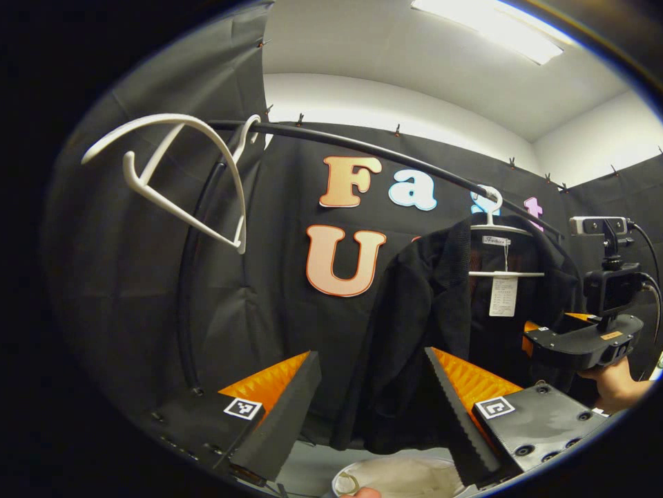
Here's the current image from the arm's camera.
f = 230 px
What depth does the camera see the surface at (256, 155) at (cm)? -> 102.2
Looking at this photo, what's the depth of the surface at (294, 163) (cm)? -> 107.4
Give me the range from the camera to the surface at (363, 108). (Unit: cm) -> 142.6
